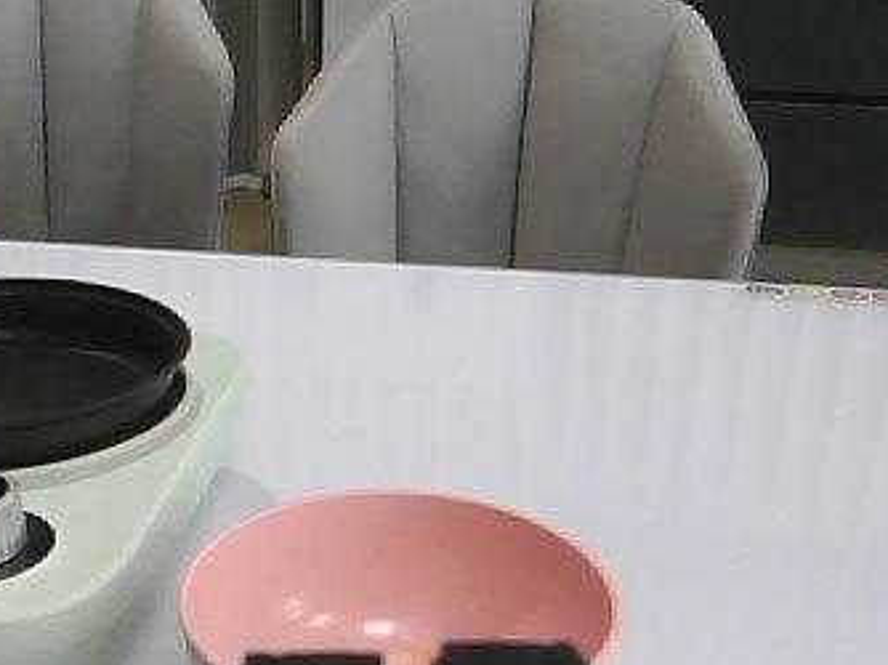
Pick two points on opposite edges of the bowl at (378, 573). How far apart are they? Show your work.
Real span ≈ 12.8 cm
Edges: (182, 590), (614, 621)
Apparent span = sqrt((614 - 182)^2 + (621 - 590)^2) = 433 px
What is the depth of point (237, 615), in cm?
40.3
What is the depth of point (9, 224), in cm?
179.0
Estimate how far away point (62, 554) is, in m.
0.404
